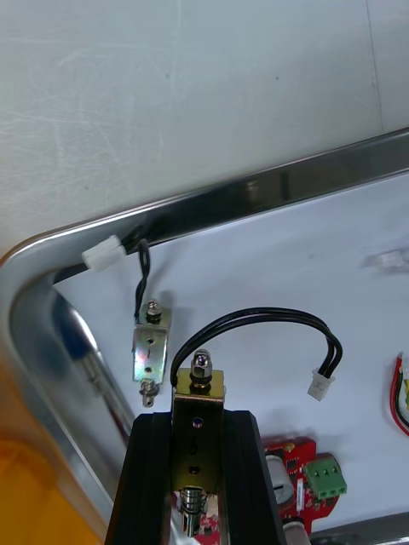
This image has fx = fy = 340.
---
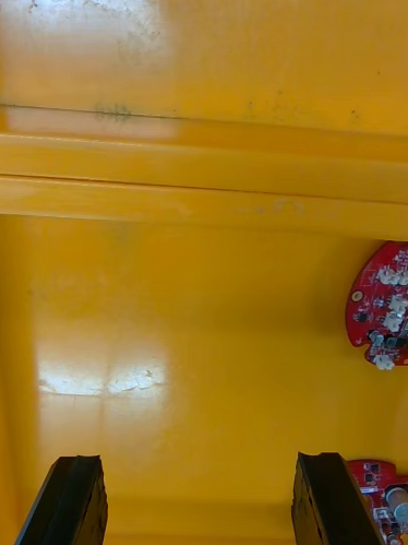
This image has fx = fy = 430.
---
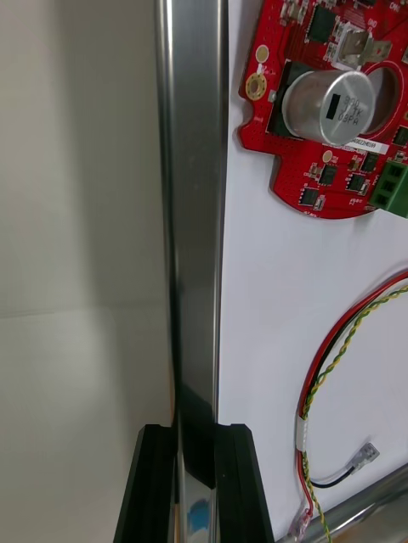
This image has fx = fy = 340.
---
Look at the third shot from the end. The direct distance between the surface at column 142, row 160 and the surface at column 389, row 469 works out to 21.3cm.
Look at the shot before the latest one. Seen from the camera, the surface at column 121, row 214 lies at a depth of 16.4cm.
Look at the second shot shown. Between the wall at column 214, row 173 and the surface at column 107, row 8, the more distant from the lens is the surface at column 107, row 8.
